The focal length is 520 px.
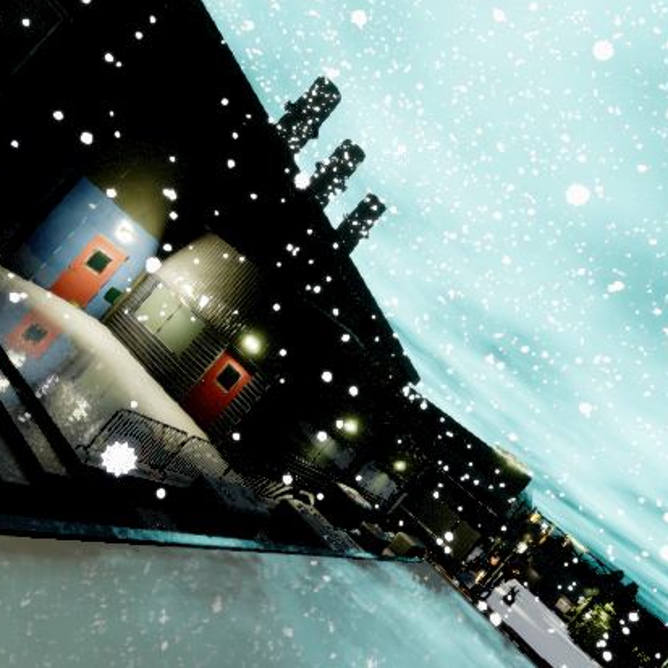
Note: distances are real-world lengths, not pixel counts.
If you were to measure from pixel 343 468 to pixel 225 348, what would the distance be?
775cm

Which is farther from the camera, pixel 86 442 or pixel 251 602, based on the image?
pixel 86 442

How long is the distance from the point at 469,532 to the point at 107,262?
36.0 meters

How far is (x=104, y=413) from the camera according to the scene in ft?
34.3

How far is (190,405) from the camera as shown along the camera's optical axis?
1586cm

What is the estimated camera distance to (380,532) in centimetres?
2063

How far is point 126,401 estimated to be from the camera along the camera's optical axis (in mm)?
12300

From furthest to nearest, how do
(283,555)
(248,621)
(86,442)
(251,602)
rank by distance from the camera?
(86,442)
(283,555)
(251,602)
(248,621)

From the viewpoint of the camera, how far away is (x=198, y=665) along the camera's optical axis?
1486mm

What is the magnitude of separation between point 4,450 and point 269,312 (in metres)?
9.37

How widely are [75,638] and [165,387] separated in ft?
52.1

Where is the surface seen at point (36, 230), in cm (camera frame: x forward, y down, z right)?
(1496, -295, -866)

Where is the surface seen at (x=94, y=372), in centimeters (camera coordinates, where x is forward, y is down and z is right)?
(1242, 99, -585)

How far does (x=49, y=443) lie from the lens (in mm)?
8165

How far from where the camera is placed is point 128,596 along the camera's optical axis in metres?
1.53

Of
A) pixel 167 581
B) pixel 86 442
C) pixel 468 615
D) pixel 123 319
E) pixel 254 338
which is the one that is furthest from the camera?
pixel 123 319

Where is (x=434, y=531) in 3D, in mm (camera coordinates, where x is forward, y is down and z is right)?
(42717, 16662, 8325)

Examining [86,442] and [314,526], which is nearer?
[86,442]

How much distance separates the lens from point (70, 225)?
15612mm

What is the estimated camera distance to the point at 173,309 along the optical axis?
58.1 ft

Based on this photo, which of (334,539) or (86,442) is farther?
(334,539)

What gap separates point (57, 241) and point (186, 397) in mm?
6074

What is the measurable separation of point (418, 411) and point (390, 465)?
2821cm
